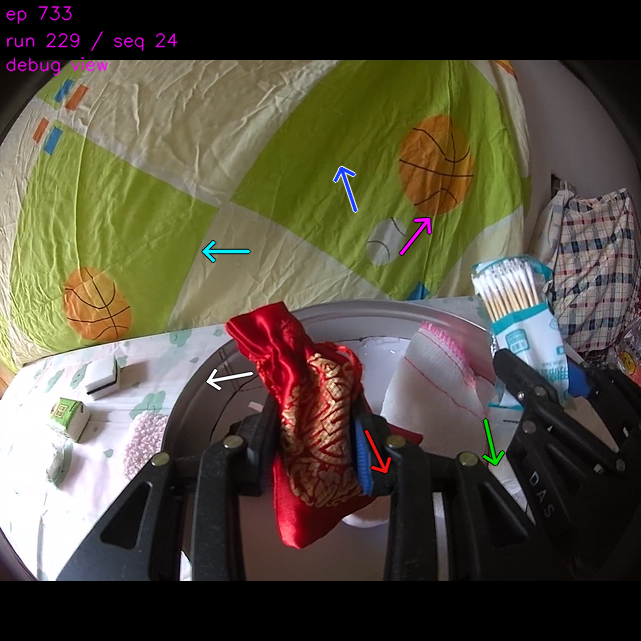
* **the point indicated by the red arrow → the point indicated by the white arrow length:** 15.4 centimeters
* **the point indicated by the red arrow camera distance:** 6.9 centimeters
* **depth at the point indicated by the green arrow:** 11.5 centimeters
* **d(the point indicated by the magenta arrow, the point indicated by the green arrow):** 31.9 centimeters
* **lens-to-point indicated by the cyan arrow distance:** 28.5 centimeters
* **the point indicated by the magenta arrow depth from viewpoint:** 30.2 centimeters
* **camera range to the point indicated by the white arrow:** 18.0 centimeters
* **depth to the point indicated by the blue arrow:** 25.9 centimeters
